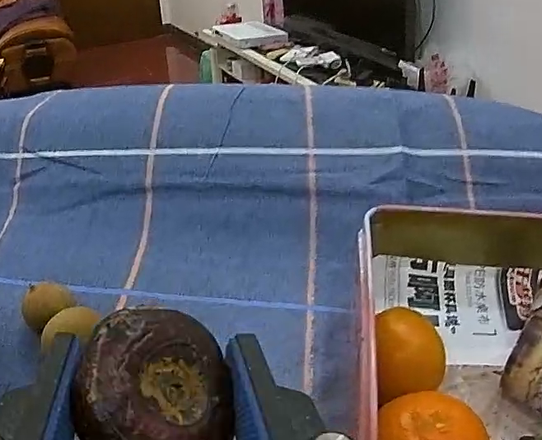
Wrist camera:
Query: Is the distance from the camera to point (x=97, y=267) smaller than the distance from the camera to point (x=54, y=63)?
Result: Yes.
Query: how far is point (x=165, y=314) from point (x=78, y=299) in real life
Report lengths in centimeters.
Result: 14.9 cm.
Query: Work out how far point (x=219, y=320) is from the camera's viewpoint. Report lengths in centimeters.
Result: 22.9 cm.
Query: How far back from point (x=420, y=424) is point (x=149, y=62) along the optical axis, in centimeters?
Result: 341.1 cm.
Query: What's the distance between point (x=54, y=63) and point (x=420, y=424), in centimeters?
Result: 326.0 cm.
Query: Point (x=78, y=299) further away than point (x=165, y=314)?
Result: Yes.
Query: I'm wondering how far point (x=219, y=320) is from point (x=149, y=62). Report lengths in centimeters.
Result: 363.8 cm.
